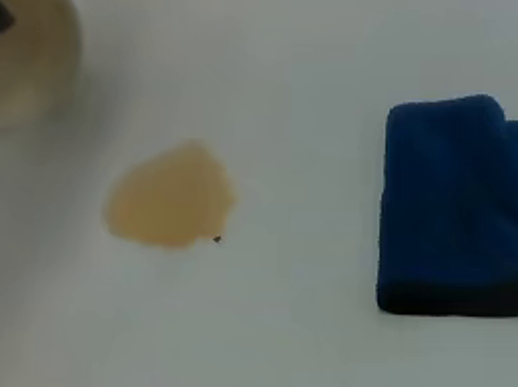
**Sweeping your eyes across this photo in one direction, from which side, right or left, should you start so that the rag is seen before the stain? Answer in JSON.**
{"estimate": "right"}

**If paper is unrolled rightward across the image from beyond both, which of the rag or the stain vanishes under it second? Answer in JSON.**
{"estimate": "the rag"}

